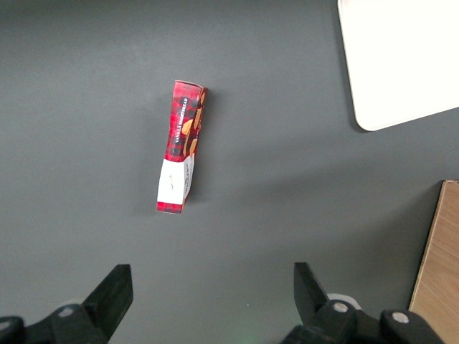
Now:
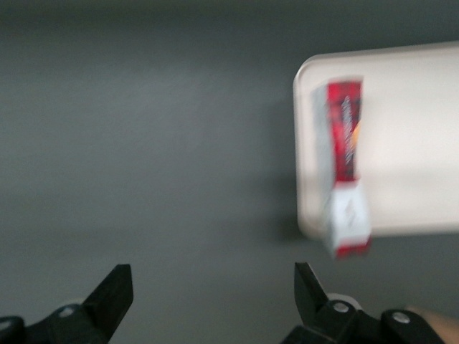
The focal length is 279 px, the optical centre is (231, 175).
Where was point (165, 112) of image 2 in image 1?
[232, 54]
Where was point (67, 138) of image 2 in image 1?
[151, 94]
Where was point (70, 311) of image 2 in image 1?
on the gripper
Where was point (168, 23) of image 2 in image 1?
out of view
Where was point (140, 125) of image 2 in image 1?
[212, 70]
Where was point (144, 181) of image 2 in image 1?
[223, 118]
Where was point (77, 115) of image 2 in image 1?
[157, 71]
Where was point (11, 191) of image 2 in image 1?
[111, 150]
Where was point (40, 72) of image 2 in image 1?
[118, 39]
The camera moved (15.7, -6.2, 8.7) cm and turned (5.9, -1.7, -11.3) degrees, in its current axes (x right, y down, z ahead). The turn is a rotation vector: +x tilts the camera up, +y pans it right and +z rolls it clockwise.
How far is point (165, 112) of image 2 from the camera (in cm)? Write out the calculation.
Same point in image 1: (232, 54)
Lens distortion: small
Corrected for the turn = (232, 54) rotated by (-5.9, 1.7, 11.3) degrees = (260, 90)
Shift in x = 260 - 165 = 95 px
Pixels from centre = 260 - 231 = 29 px
Depth = (focal length * move right - pixels from centre * move ahead) / shift = (279 * 15.7 - 29 * 8.7) / 95 = (4380.3 - 252.3) / 95 = 4128 / 95 = 43.5 cm
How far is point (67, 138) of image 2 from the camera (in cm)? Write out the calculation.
Same point in image 1: (151, 94)
Lens distortion: small
Corrected for the turn = (151, 94) rotated by (-5.9, 1.7, 11.3) degrees = (176, 112)
Shift in x = 176 - 67 = 109 px
Pixels from centre = 176 - 231 = -55 px
Depth = (focal length * move right - pixels from centre * move ahead) / shift = (279 * 15.7 - (-55) * 8.7) / 109 = (4380.3 - (-478.5)) / 109 = 4858.8 / 109 = 44.6 cm
